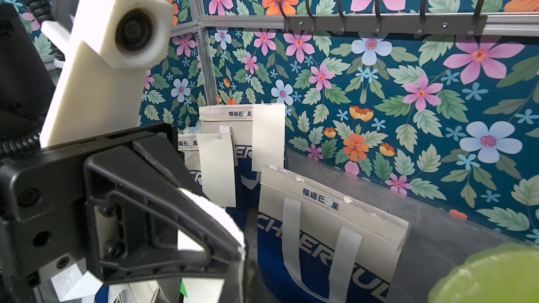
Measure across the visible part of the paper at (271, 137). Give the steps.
Physical size ≈ 7.1 cm
Edge pixels: (251, 137), (284, 137)
Size in pixels = 284 - 251 = 33 px
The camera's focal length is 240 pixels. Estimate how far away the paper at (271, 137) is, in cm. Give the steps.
Distance = focal length × physical size / size in pixels = 240 × 7.1 / 33 = 51.6 cm
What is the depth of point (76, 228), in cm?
12.4
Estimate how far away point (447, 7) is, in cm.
44.3
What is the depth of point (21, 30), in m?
0.157
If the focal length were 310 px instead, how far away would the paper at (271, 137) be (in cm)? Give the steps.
Distance = focal length × physical size / size in pixels = 310 × 7.1 / 33 = 66.7 cm
